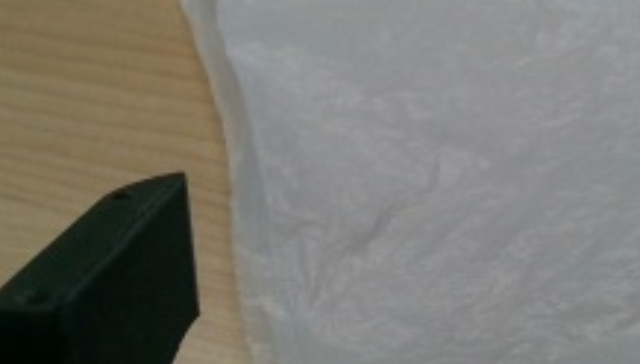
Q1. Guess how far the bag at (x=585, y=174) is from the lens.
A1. around 0.180 m

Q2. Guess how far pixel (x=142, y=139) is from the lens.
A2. around 0.214 m

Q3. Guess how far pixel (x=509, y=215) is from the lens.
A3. around 0.175 m

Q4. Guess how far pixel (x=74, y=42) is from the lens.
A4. around 0.257 m

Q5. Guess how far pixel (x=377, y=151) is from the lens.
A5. around 0.196 m

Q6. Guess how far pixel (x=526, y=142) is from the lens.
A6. around 0.191 m

